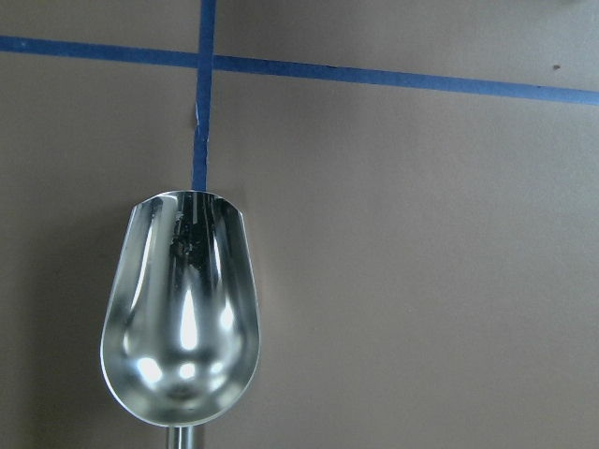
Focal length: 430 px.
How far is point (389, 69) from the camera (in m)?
0.312
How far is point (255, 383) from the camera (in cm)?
31.8
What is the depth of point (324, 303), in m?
0.319
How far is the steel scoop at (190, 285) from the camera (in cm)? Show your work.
Real size ≈ 15.3 cm
Endpoints: (166, 426), (207, 192)
Size in pixels = √((207 - 166)² + (426 - 192)²) = 238 px
Distance = focal length · real size / size in pixels = 430 · 15.3 / 238 = 27.6 cm
